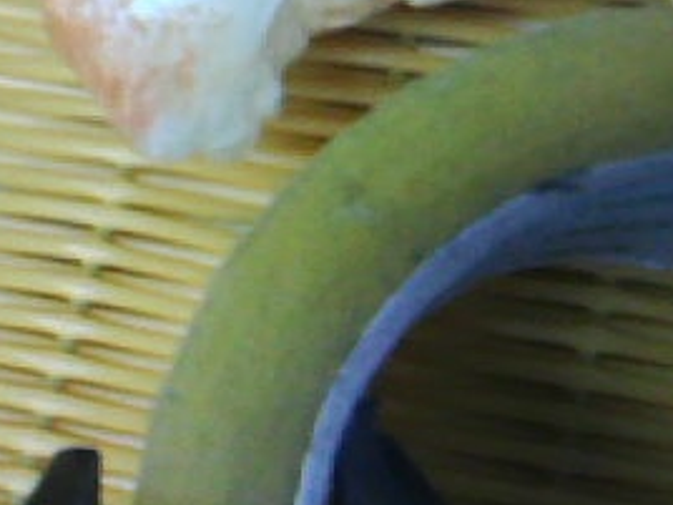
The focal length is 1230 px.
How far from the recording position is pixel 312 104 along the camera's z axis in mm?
173

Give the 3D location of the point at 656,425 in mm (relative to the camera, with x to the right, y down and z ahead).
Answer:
(41, 22, 166)

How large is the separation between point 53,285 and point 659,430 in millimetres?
82

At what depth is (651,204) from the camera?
0.125 meters

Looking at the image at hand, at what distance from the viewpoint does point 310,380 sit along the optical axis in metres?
0.104

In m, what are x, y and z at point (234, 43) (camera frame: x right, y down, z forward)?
(-0.011, -0.023, 0.135)

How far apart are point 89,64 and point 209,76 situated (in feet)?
0.046

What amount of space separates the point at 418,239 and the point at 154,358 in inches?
2.72

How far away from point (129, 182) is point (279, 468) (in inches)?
3.11

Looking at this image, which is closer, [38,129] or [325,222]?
[325,222]

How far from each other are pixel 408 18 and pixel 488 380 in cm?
5.1

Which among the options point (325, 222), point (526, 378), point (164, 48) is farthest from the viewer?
point (526, 378)

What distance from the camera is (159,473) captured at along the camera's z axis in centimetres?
10.0

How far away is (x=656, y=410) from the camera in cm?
16.7

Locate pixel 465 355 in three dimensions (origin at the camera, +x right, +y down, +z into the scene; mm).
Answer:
(17, 14, 167)

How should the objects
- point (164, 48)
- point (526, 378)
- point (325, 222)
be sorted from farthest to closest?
1. point (526, 378)
2. point (164, 48)
3. point (325, 222)

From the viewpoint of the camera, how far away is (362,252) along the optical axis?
108mm

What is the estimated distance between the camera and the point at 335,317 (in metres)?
0.106

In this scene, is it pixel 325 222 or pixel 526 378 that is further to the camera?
pixel 526 378

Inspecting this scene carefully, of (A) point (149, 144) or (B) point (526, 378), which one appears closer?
(A) point (149, 144)

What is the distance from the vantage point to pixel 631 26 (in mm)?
113

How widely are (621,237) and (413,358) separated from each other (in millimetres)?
36

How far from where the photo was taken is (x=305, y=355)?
10.5 centimetres
